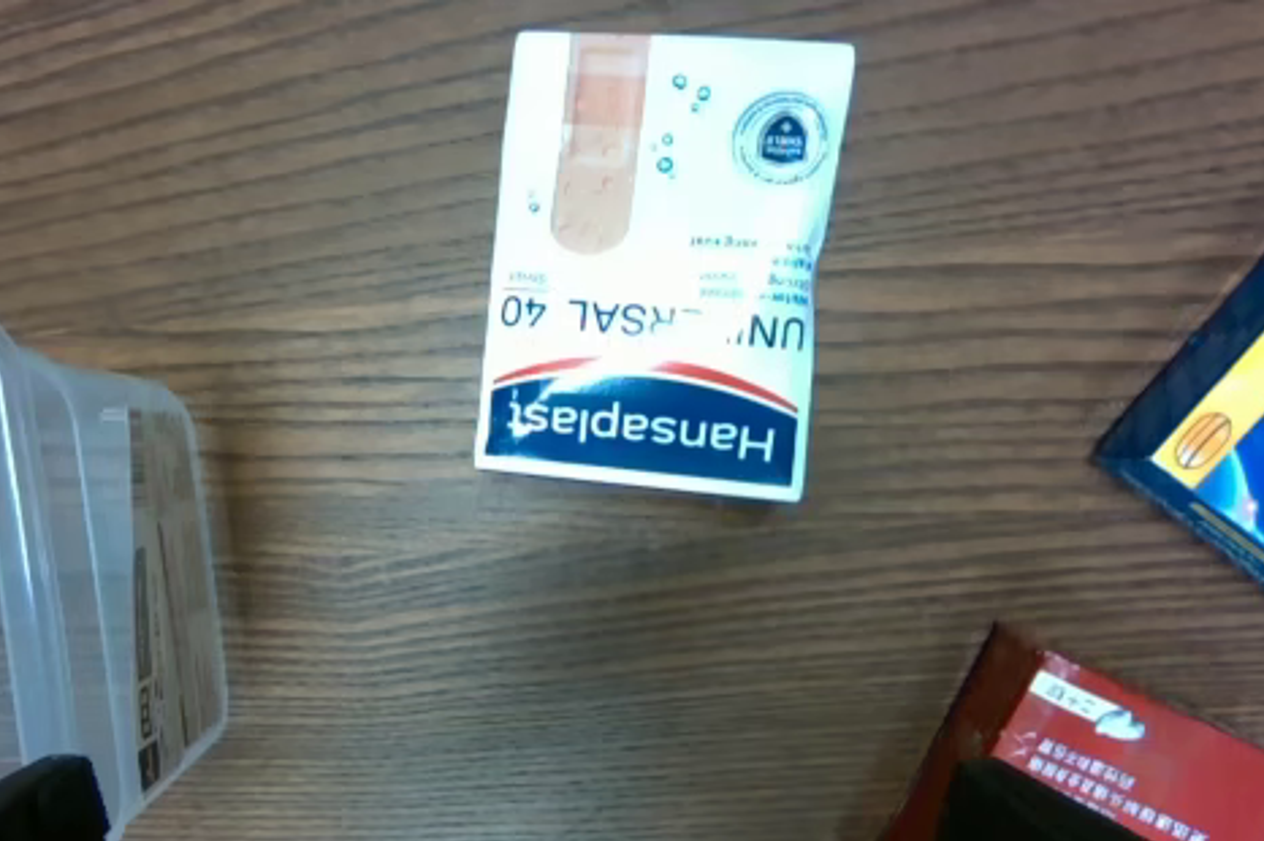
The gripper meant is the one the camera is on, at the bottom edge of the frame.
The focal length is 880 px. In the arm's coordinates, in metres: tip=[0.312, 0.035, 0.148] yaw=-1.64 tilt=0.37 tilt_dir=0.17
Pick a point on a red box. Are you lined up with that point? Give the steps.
Red box: at (1146, 763)
Spot straight below the gripper: (559, 569)
Error right in the image ≈ 0.142 m
Error up in the image ≈ -0.038 m
Image right, in the arm's axes = (cos(yaw), sin(yaw)) = (cos(-1.64), sin(-1.64)) = (-0.069, -0.998)
Image up, in the arm's axes = (-sin(yaw), cos(yaw)) = (0.998, -0.069)
Move = error right × image right + error up × image up = 0.142 × (-0.069, -0.998) + (-0.038) × (0.998, -0.069) = (-0.048, -0.139) m
Goal = tip + move = (0.312, 0.035) + (-0.048, -0.139) = (0.264, -0.104) m
Distance to move = √((-0.048)² + (-0.139)²) = 0.147 m
Lined up (within 0.02 m)? 0.147 ≥ 0.02, so no
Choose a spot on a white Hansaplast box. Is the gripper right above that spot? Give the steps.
White Hansaplast box: at (668, 131)
Spot straight below the gripper: (559, 569)
Error right in the image ≈ 0.025 m
Error up in the image ≈ 0.110 m
Image right, in the arm's axes = (cos(yaw), sin(yaw)) = (cos(-1.64), sin(-1.64)) = (-0.069, -0.998)
Image up, in the arm's axes = (-sin(yaw), cos(yaw)) = (0.998, -0.069)
Move = error right × image right + error up × image up = 0.025 × (-0.069, -0.998) + 0.110 × (0.998, -0.069) = (0.108, -0.033) m
Goal = tip + move = (0.312, 0.035) + (0.108, -0.033) = (0.420, 0.002) m
Distance to move = √(0.108² + (-0.033)²) = 0.113 m
Lined up (within 0.02 m)? 0.113 ≥ 0.02, so no
